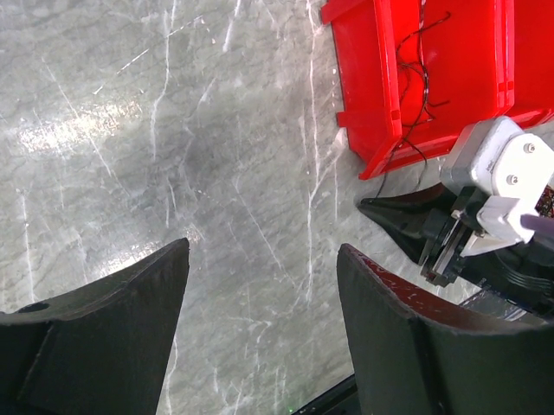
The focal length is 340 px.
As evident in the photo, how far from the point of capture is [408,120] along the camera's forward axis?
0.348 meters

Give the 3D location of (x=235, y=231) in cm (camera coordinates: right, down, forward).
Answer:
(-3.6, 1.9, 30.3)

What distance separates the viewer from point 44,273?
25.4 centimetres

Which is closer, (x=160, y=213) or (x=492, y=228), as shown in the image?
(x=492, y=228)

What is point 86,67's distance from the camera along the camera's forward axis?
0.783 ft

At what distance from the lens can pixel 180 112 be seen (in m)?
0.267

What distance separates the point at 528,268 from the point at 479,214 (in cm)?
7.2

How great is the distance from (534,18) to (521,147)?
0.322 m

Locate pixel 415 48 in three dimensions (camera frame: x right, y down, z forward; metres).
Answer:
(0.139, -0.160, 0.334)

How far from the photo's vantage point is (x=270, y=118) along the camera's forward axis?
29.5cm

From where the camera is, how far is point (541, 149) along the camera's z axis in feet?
0.562

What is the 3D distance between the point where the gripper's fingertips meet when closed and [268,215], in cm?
16.4

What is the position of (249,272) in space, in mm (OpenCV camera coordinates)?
(-24, 59, 316)

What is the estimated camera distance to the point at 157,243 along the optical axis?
0.920 feet

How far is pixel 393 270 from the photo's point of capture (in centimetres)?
38.1

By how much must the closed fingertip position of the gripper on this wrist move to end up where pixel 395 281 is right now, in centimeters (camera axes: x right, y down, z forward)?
(4.1, 0.3, -5.0)

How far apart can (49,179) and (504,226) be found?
29.2 centimetres

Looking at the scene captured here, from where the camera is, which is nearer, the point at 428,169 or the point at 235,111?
the point at 235,111

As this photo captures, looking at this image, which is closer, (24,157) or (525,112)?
(24,157)

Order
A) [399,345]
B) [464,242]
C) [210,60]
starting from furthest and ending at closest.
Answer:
[210,60] → [464,242] → [399,345]

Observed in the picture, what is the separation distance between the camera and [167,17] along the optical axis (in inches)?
9.89

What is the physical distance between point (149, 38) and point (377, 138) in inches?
7.57

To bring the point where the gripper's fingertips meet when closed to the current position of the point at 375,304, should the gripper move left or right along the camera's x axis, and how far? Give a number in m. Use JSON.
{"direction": "right", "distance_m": 0.033}

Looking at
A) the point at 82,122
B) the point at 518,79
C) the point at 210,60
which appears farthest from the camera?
the point at 518,79

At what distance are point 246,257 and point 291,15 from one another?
21.4cm

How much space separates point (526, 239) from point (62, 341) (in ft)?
0.673

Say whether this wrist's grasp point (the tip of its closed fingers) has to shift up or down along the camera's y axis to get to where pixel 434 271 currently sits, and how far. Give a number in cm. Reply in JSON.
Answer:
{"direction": "down", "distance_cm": 2.3}
